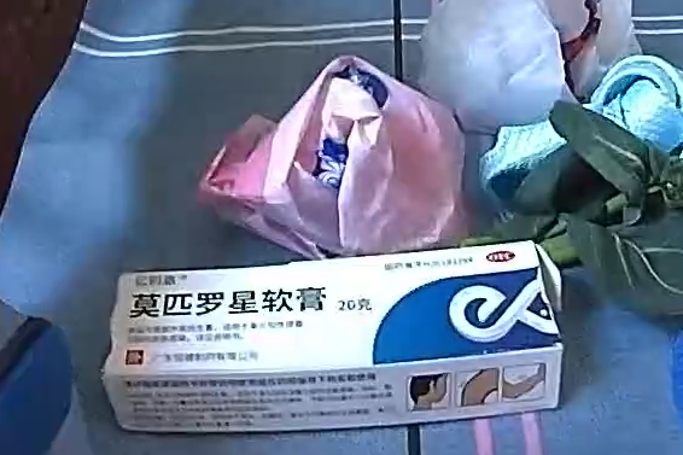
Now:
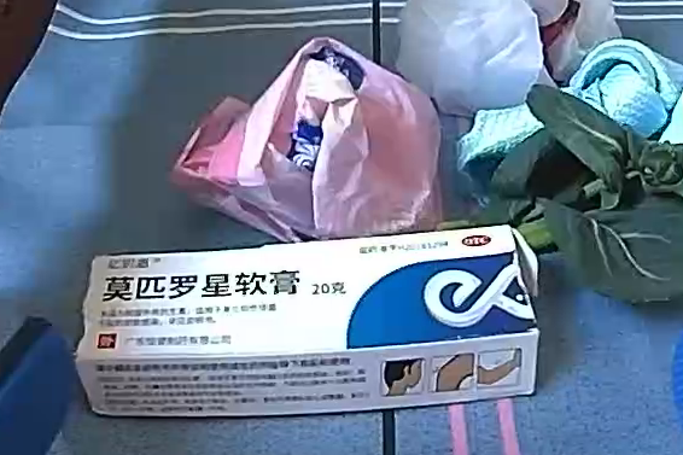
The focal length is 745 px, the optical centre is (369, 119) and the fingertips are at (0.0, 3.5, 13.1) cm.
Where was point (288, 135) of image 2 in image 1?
[313, 153]
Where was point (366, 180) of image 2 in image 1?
[391, 197]
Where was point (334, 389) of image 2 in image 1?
[361, 404]
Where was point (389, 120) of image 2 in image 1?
[413, 137]
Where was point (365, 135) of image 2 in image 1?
[390, 153]
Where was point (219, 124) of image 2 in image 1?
[244, 142]
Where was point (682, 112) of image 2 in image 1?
out of view
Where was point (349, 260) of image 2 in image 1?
[374, 276]
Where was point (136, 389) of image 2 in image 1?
[164, 404]
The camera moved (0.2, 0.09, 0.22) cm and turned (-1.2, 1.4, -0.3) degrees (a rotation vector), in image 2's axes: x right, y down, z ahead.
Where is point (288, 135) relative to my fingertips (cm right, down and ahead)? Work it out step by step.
In image 1: (313, 153)
Lens distortion: small
Without the rotation = (313, 153) rotated by (1.2, -1.4, 0.3) degrees = (295, 137)
Parallax in x = 295 - 288 = 7 px, too small to triangulate
Estimated depth ≈ 22.3 cm
Right of the camera = (x - centre x) × depth / focal length = (288 - 369) × 22.3 / 745 = -2.4 cm
Down from the camera = (y - centre y) × depth / focal length = (135 - 119) × 22.3 / 745 = 0.5 cm
From the fingertips = (right, down, depth) - fingertips = (-2.4, 0.5, 22.3) - (0.0, 3.5, 13.1) = (-2.4, -3.0, 9.2) cm
Between the fingers? no
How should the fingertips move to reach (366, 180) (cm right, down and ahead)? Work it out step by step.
In image 1: (391, 197)
Lens distortion: small
Without the rotation = (391, 197) rotated by (1.2, -1.4, 0.3) degrees = (372, 181)
Parallax in x = 372 - 366 = 6 px, too small to triangulate
Estimated depth ≈ 23.1 cm
Right of the camera = (x - centre x) × depth / focal length = (366 - 369) × 23.1 / 745 = -0.1 cm
Down from the camera = (y - centre y) × depth / focal length = (180 - 119) × 23.1 / 745 = 1.9 cm
From the fingertips = (right, down, depth) - fingertips = (-0.1, 1.9, 23.1) - (0.0, 3.5, 13.1) = (-0.1, -1.6, 10.0) cm
Between the fingers? no
